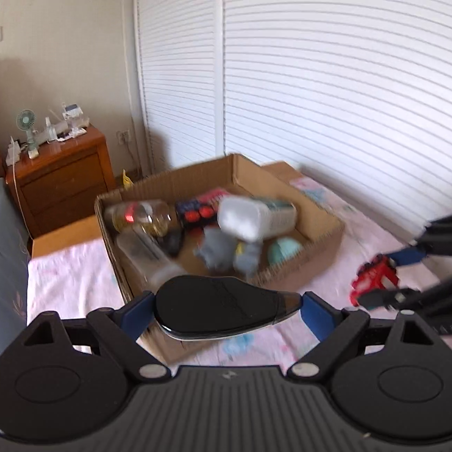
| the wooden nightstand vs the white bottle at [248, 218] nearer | the white bottle |
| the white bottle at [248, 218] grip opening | 5.0 centimetres |
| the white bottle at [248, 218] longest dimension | 10.0 centimetres |
